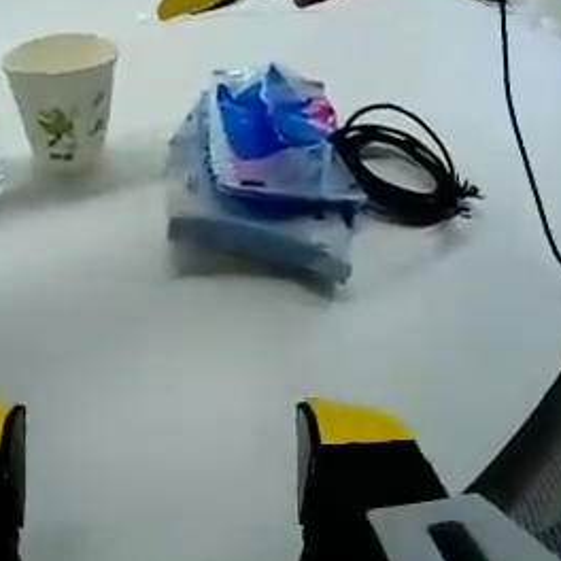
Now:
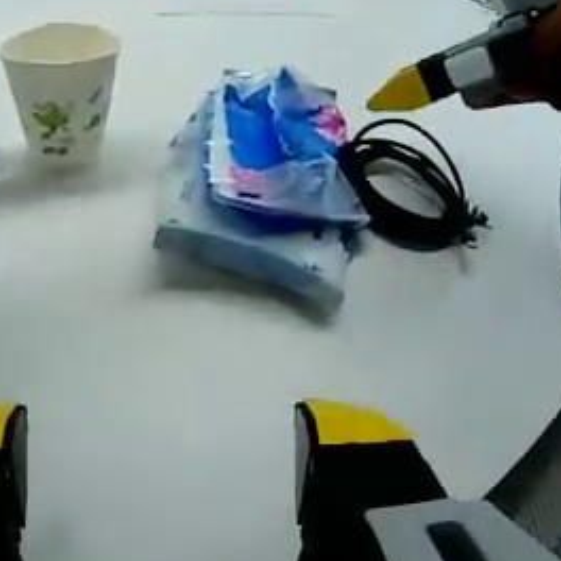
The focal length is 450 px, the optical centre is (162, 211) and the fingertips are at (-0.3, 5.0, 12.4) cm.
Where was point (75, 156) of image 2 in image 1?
[81, 160]
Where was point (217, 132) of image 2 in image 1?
[214, 129]
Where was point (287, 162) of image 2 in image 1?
[286, 149]
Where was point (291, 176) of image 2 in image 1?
[291, 162]
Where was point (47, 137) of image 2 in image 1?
[53, 143]
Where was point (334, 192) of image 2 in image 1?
[332, 174]
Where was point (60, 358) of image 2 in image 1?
[71, 358]
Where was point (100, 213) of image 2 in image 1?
[110, 212]
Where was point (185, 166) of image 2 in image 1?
[187, 162]
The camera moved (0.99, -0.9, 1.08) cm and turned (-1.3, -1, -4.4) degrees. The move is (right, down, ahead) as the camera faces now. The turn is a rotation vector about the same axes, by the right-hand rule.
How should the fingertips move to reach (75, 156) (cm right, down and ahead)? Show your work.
Same point in image 1: (81, 160)
Lens distortion: too large to triangulate
Depth ≈ 28.2 cm
Right of the camera ≈ -5.6 cm
Down from the camera ≈ -3.5 cm
From the fingertips = (right, down, depth) - fingertips = (-5.6, -3.5, 28.2) - (-0.3, 5.0, 12.4) = (-5.3, -8.5, 15.8) cm
Would the fingertips close on that exact spot? no
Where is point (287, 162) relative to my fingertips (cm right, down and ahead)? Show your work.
Same point in image 1: (286, 149)
Lens distortion: small
Without the rotation = (286, 149) rotated by (1.3, 1, 4.4) degrees = (300, 148)
Parallax in y = 148 - 162 = -14 px
Pixels from centre = 148 - 211 = -63 px
Depth = (focal length * move down - pixels from centre * move ahead) / parallax = (450 * (-0.9) - (-63) * 1.08) / (-14) = (-405 - (-68.04)) / (-14) = -336.96 / (-14) = 24.1 cm
Right of the camera ≈ 6.9 cm
Down from the camera ≈ -2.7 cm
From the fingertips = (right, down, depth) - fingertips = (6.9, -2.7, 24.1) - (-0.3, 5.0, 12.4) = (7.2, -7.7, 11.7) cm
Would the fingertips close on that exact spot? no
